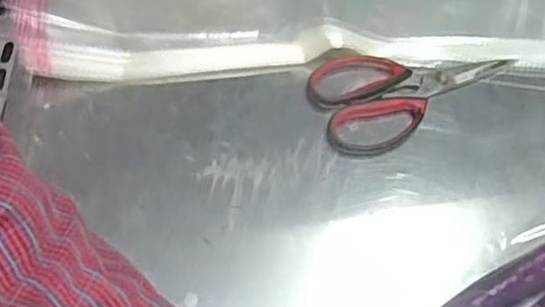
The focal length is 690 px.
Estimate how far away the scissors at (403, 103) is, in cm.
59.7
